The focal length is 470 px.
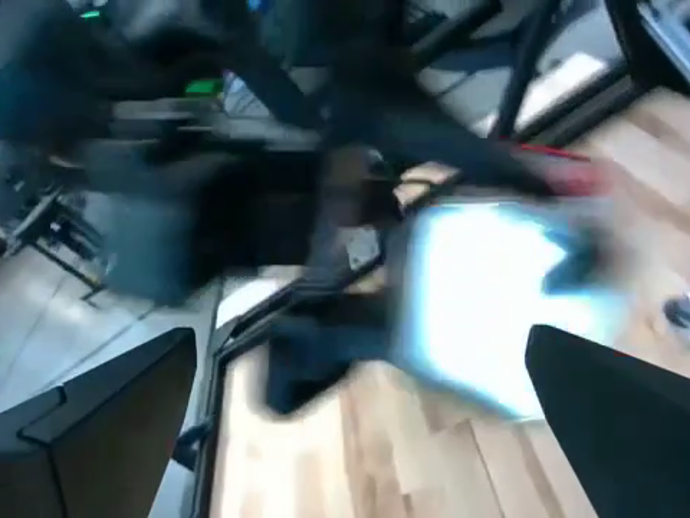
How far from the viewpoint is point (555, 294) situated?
0.134 meters

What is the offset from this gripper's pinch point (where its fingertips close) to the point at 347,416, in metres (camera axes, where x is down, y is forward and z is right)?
(0.166, 0.438, -0.002)

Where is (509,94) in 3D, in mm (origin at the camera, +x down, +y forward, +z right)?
(-198, 573, 197)

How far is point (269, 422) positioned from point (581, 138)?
1.803 ft

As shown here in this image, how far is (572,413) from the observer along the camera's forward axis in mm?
92

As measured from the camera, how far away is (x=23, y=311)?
4.934m

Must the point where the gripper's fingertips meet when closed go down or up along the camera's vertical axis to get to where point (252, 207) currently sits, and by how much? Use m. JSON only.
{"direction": "up", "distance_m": 0.038}

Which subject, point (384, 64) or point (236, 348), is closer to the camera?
point (384, 64)

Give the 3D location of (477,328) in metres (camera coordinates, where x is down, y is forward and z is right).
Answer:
(0.021, 0.142, 0.040)

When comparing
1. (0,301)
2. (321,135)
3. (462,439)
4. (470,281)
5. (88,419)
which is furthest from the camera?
(0,301)

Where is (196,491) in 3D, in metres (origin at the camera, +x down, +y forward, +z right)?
(0.306, 0.597, -0.196)

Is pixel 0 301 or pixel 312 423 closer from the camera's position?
pixel 312 423

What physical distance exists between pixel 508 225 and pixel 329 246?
0.073 m

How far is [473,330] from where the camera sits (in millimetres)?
142

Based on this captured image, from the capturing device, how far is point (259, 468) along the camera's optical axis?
1.886 ft

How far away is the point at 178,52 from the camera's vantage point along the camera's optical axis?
0.589 feet

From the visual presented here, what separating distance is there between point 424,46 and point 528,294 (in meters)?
0.972

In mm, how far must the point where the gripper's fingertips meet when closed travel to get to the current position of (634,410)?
54

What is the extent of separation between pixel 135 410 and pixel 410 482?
0.426m

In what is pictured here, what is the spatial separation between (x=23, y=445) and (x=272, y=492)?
0.547 m

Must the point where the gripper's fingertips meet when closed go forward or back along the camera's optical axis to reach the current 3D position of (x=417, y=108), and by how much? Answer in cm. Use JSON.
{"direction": "forward", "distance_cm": 3.8}

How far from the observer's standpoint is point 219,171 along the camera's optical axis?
0.139 m

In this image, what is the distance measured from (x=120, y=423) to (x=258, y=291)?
0.787m

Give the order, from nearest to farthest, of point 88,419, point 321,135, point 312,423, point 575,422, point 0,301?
point 88,419, point 575,422, point 321,135, point 312,423, point 0,301

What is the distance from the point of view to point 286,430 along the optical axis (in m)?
0.591

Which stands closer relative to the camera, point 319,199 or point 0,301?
point 319,199

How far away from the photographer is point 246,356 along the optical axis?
75.3 cm
